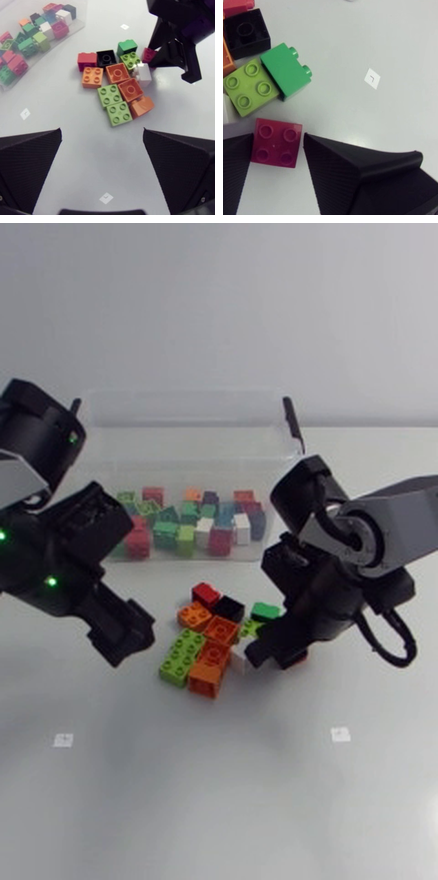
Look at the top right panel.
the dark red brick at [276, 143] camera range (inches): 4.6
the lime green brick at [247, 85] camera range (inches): 3.7
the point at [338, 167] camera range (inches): 2.9
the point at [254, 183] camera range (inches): 4.2
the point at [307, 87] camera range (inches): 5.0
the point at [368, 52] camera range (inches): 6.0
